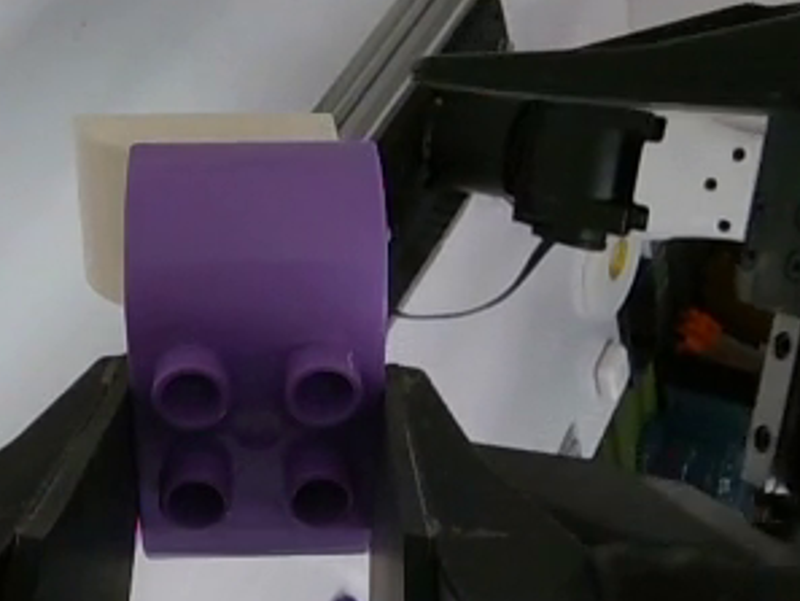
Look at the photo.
Judging from the image, the purple brick at <254, 238> is about 2.1 in long.
A gripper closing on the purple brick at <254, 238> needs an opening of about 1.2 in.
